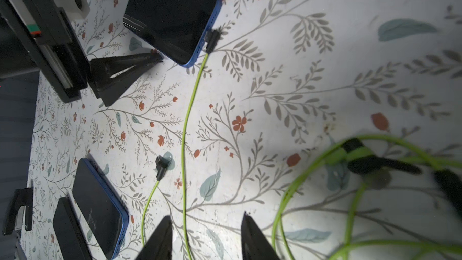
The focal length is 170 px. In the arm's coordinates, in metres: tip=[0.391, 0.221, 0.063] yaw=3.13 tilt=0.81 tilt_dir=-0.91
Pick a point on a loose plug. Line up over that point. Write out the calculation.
Loose plug: pixel (161, 166)
Where the gripper would land: (210, 226)
Error right in the picture ≈ -0.090 m
Error up in the picture ≈ 0.025 m
Picture right, in the arm's axes = (cos(yaw), sin(yaw)) = (cos(3.13), sin(3.13)) = (-1.000, 0.012)
Picture up, in the arm's axes = (-sin(yaw), cos(yaw)) = (-0.012, -1.000)
Move = error right × picture right + error up × picture up = -0.090 × (-1.000, 0.012) + 0.025 × (-0.012, -1.000) = (0.090, -0.026) m
Goal = tip + move = (0.391, 0.221) + (0.090, -0.026) = (0.481, 0.195) m
Distance to move = √(0.090² + (-0.026)²) = 0.094 m
Lined up before the move (within 0.02 m)? 0.094 ≥ 0.02, so no
